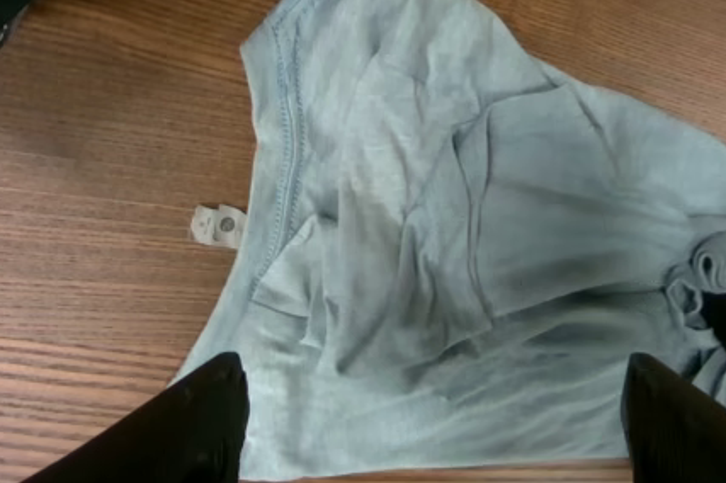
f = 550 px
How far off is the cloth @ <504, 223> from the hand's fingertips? 18.7 centimeters
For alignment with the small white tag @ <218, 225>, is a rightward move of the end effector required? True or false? false
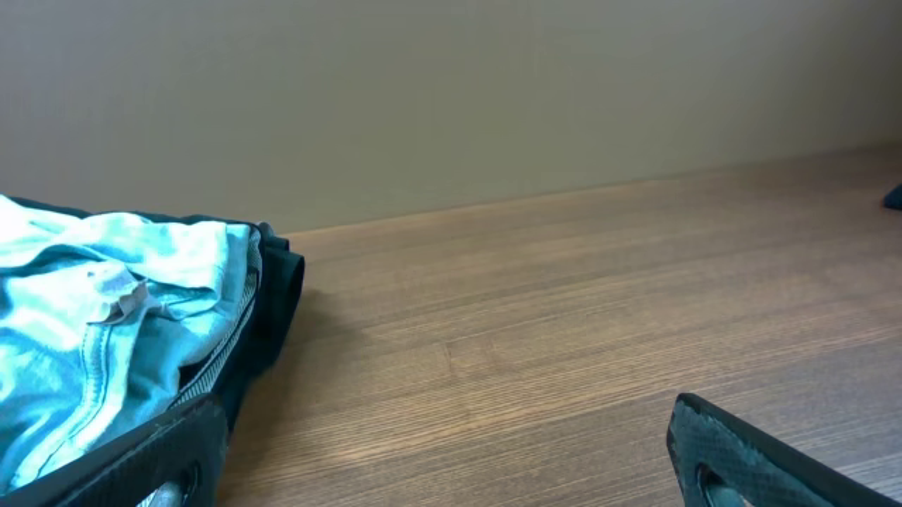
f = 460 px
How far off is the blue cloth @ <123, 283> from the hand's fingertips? 21.1 centimeters
